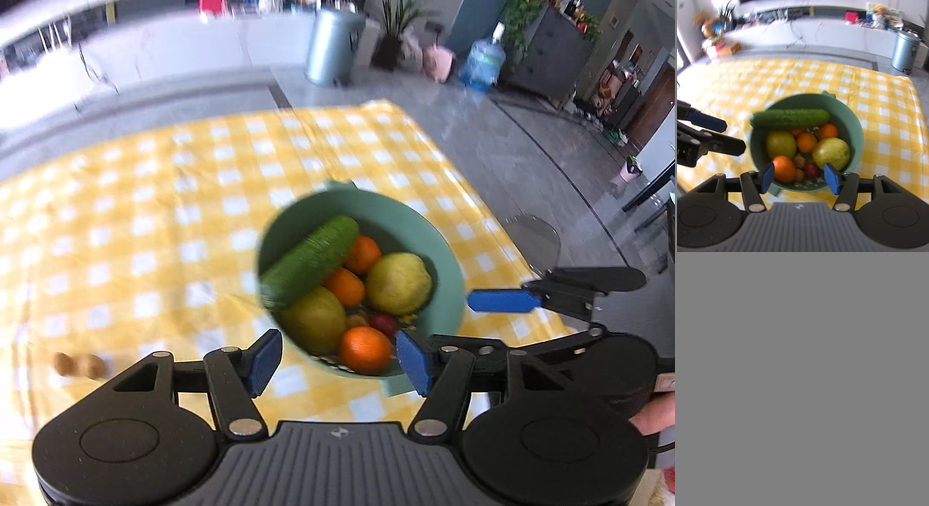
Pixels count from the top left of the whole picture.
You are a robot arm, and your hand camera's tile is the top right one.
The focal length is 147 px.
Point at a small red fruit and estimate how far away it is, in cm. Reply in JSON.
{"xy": [812, 169], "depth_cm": 26.2}
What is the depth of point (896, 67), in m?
1.16
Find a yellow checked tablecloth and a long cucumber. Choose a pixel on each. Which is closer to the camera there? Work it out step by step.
Yellow checked tablecloth: at (889, 108), depth ~ 35.2 cm
Long cucumber: at (789, 117), depth ~ 25.5 cm
Depths: 25.5 < 35.2
Closer to the camera: long cucumber
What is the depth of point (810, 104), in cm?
30.8
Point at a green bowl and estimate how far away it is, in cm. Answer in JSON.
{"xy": [857, 134], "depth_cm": 24.0}
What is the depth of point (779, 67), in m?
0.53
